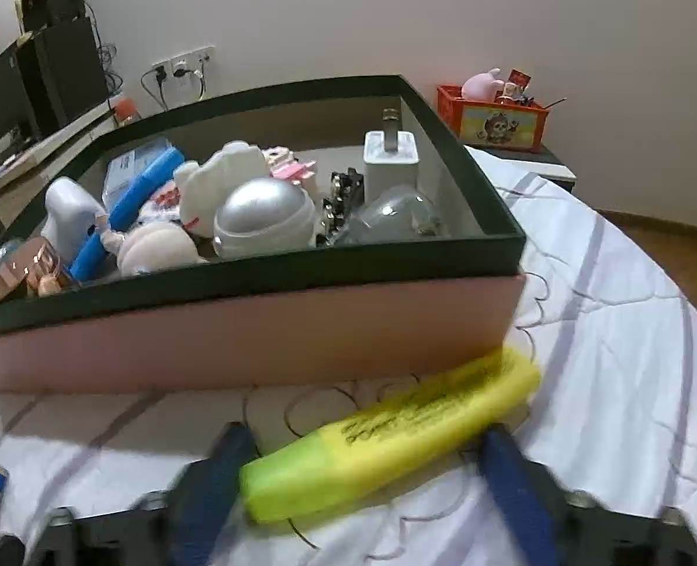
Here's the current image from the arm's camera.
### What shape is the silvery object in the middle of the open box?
It has a rounded, dome-like top.

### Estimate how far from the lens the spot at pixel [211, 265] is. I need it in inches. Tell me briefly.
Approximately 3.6 inches.

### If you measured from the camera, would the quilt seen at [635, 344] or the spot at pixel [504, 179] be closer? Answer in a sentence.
The quilt seen at [635, 344] is nearer the lens.

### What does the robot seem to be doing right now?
It seems to be picking up or putting down a highlighter-like object next to an open box of small items.

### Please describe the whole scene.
An open box with a dark green rim and pinkish sides sits on a white patterned cloth, filled with small items such as a white plug adapter and a blue stick-like object. In front of it, a yellow marker-like object lies between the gripper's fingers. Behind are a pale wall with power sockets and a small orange container holding a pink toy and other things.

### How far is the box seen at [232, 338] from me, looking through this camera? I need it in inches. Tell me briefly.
4.2 inches from the camera.

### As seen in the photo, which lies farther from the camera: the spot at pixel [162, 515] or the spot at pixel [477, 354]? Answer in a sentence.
My answer is the spot at pixel [477, 354].

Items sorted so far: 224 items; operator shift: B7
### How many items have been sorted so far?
224 items

